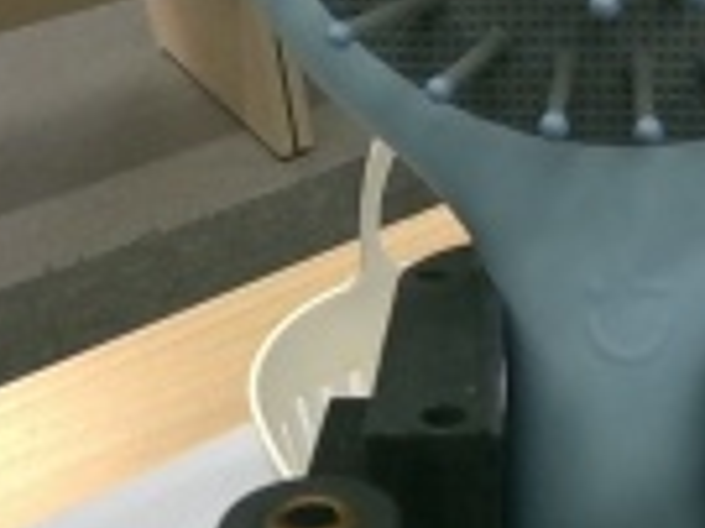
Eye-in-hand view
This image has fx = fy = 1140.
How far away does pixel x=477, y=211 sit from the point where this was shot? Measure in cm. Roughly 9.1 cm.
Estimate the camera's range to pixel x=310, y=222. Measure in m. Somewhere near 1.795 m.
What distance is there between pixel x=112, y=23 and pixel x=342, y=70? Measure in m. Roughly 2.503 m.
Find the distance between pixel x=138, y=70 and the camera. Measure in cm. I'd say 229.4 cm.
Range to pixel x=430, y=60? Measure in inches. It's roughly 3.5 in from the lens.
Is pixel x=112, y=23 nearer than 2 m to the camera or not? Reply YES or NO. NO
